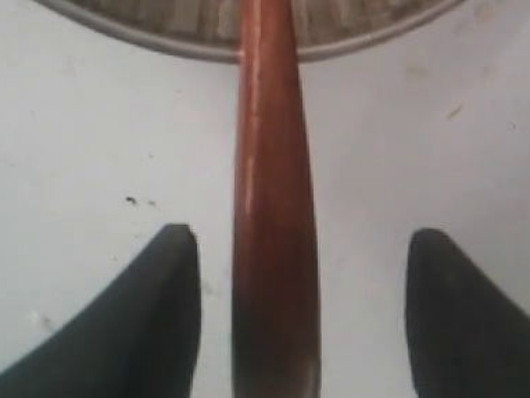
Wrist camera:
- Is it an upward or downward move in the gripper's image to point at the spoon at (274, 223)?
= up
